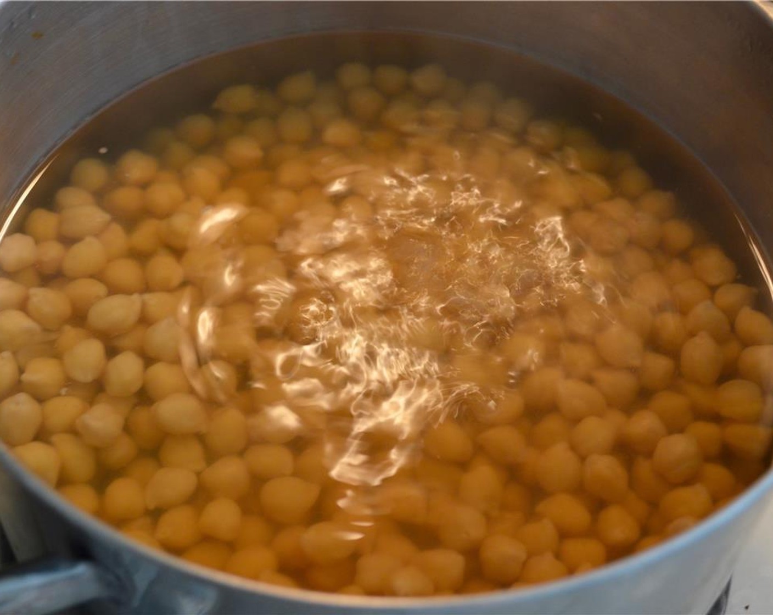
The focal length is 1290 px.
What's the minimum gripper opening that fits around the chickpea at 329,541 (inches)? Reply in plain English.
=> Around 0.4 inches, I'd say.
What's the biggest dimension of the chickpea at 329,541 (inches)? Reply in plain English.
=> close to 0.5 inches
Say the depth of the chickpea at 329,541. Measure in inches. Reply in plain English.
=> 11.3 inches from the camera.
